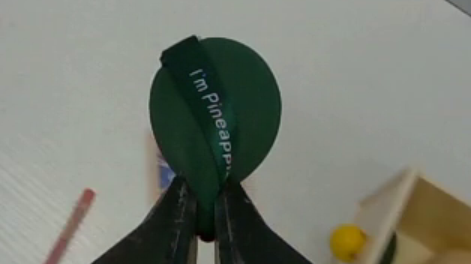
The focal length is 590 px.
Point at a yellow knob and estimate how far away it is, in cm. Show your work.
Position in the image: (345, 240)
Edges: (338, 260), (355, 225)
Size in the image = √((355 - 338)² + (260 - 225)²) = 39 px
Actual size ≈ 1.9 cm
Depth = focal length · actual size / size in the image = 590 · 1.9 / 39 = 28.7 cm
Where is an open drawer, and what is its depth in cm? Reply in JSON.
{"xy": [435, 231], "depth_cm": 31.2}
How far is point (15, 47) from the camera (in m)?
0.435
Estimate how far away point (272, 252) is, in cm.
9.3
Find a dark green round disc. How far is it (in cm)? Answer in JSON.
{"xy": [215, 110], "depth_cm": 14.2}
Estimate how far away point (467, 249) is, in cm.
30.9
